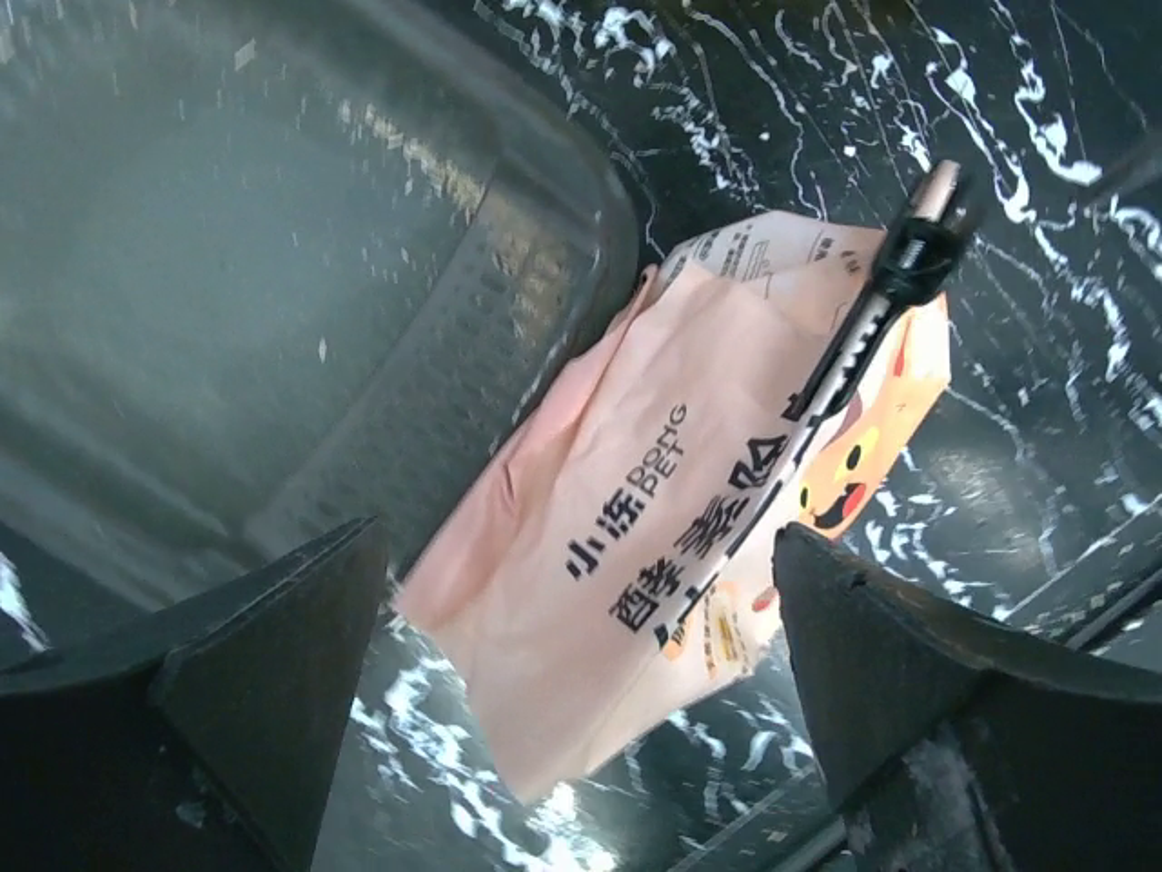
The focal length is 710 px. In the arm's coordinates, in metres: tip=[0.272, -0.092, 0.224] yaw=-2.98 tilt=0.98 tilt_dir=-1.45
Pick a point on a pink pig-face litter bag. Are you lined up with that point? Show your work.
Pink pig-face litter bag: pixel (563, 589)
Where the gripper would land if lowered straight down: (560, 530)
Gap right in the image ≈ 0.000 m
Gap up in the image ≈ -0.018 m
Image right, in the arm's axes = (cos(yaw), sin(yaw)) = (cos(-2.98), sin(-2.98)) = (-0.987, -0.161)
Image up, in the arm's axes = (-sin(yaw), cos(yaw)) = (0.161, -0.987)
Move = gap right · image right + gap up · image up = 0.000 · (-0.987, -0.161) + (-0.018) · (0.161, -0.987) = (-0.003, 0.018) m
New position = tip + move = (0.272, -0.092) + (-0.003, 0.018) = (0.269, -0.074) m
Length of the move = √((-0.003)² + 0.018²) = 0.018 m
Lined up (within 0.02 m)? 0.018 < 0.02, so yes
